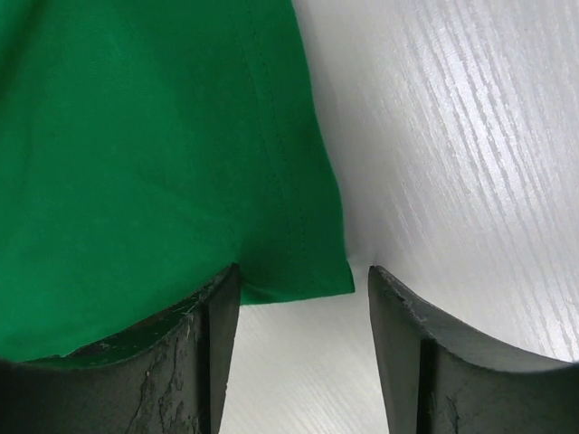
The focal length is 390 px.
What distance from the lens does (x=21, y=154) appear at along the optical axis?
0.156 m

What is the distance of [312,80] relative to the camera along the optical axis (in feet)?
0.419

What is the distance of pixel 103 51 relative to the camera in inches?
5.36

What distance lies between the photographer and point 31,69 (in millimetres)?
143

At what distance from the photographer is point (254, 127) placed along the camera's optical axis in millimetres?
137

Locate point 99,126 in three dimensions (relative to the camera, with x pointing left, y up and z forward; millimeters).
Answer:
(69, 33, 146)

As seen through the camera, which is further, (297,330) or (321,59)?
(297,330)

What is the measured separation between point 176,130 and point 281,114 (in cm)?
3.9

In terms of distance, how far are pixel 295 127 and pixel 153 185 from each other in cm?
5.9

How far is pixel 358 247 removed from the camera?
0.146 metres

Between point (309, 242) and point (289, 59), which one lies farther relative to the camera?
point (309, 242)

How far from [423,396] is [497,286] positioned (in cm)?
8.2

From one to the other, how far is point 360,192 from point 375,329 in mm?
48

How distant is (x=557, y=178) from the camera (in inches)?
4.87

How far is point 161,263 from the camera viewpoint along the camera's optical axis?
0.536 feet

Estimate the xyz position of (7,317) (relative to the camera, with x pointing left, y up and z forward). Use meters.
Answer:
(0.131, -0.047, 0.189)
